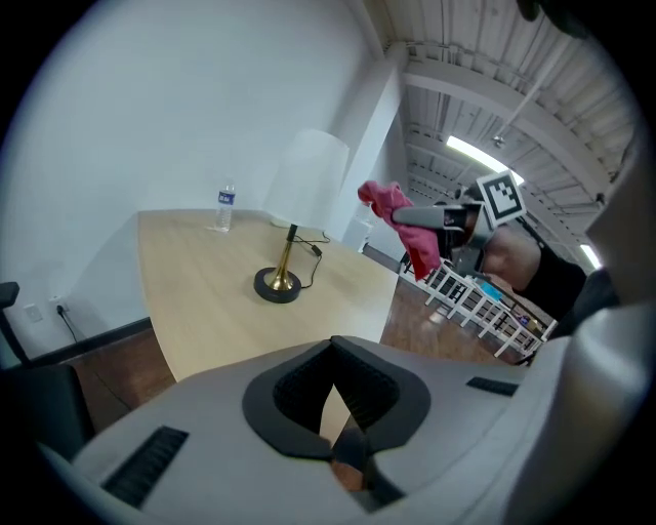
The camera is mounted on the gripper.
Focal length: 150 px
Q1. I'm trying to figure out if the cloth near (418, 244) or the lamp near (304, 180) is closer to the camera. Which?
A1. The cloth.

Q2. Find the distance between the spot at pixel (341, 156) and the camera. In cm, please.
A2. Around 26 cm.

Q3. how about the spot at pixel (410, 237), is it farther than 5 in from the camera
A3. Yes.

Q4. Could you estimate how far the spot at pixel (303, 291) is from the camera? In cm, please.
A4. Around 46 cm.

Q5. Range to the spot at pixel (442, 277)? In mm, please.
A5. Around 3053 mm.

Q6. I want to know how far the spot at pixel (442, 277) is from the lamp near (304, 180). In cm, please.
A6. Around 387 cm.

